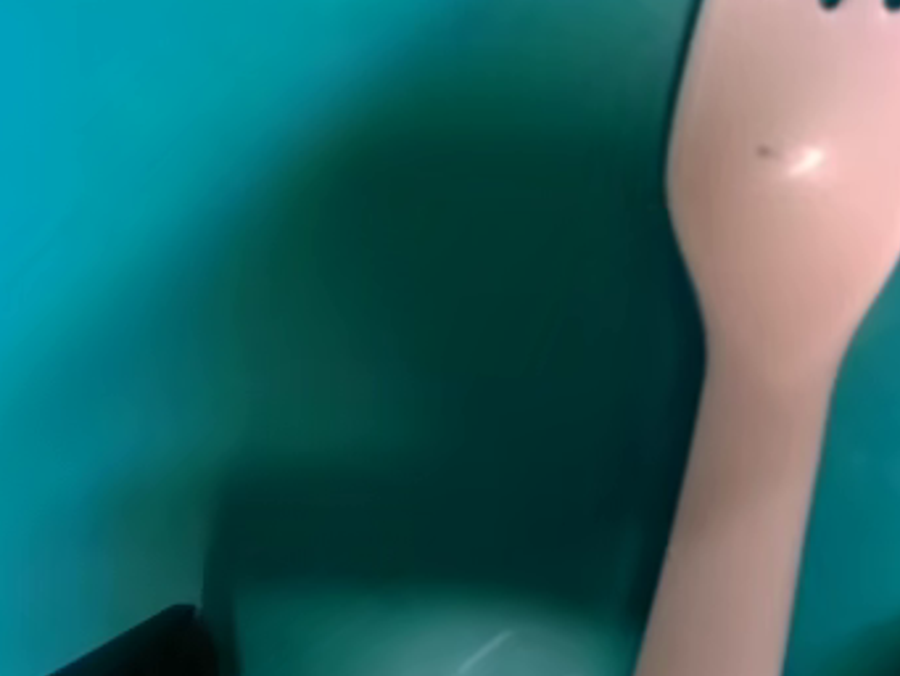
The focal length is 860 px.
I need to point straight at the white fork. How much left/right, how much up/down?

Right by 0.023 meters and up by 0.060 meters

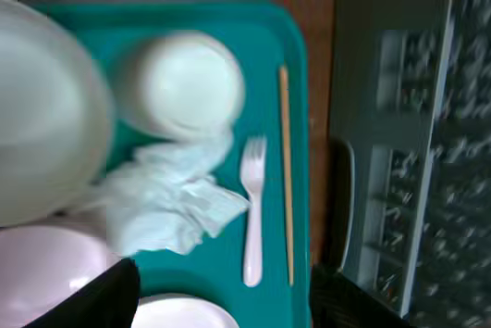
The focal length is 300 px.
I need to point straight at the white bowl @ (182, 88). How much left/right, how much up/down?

Left by 0.022 meters and up by 0.040 meters

